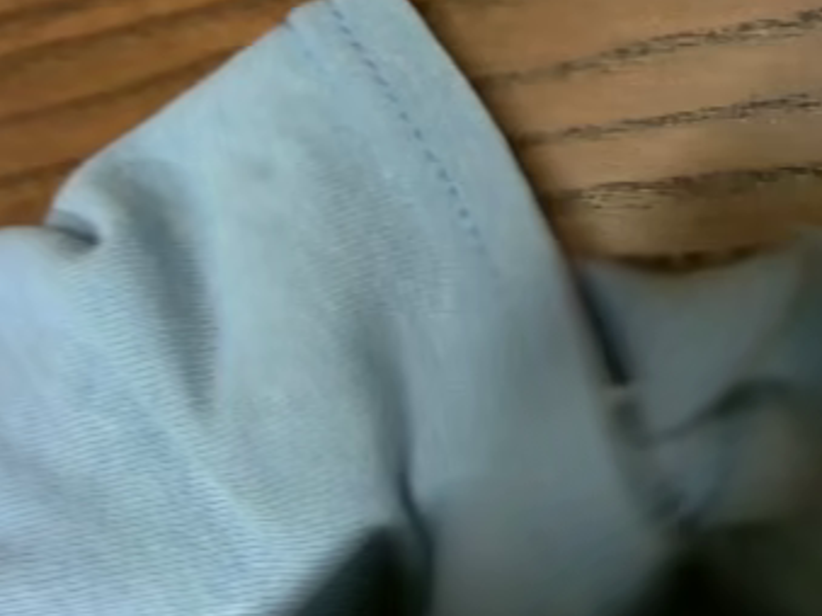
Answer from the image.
Q1. From the fingertips, how far forward (along the gripper axis) is the cloth at [105, 413]? Reply in plain English.
A1. 2.9 cm more.

Q2. Which way should the end effector shift to line up with the cloth at [105, 413], left or right? Reply in plain English.
A2. For the cloth at [105, 413], it's left.

Q3. vertical gripper-frame offset to the cloth at [105, 413]? Reply in plain English.
A3. Looks like 0.4 cm up.

